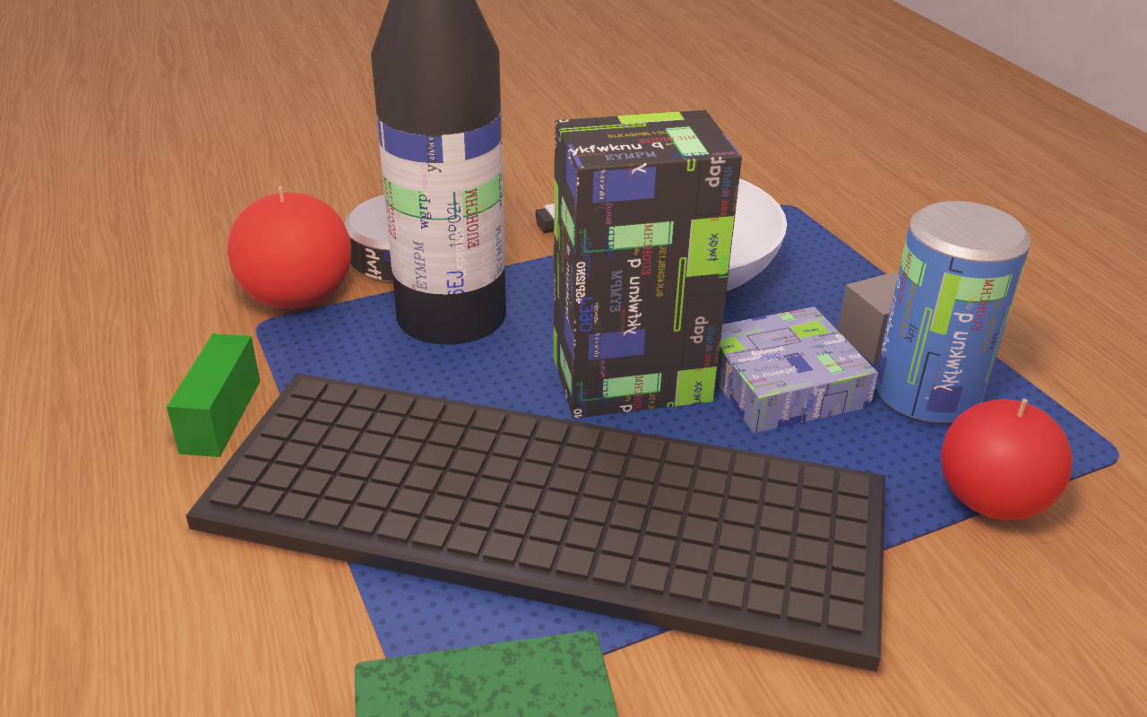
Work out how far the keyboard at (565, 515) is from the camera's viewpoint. The depth is 562 mm.
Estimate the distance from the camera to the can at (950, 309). Roughly 604 mm from the viewpoint.
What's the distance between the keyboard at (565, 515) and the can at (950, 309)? The distance is about 247 mm.
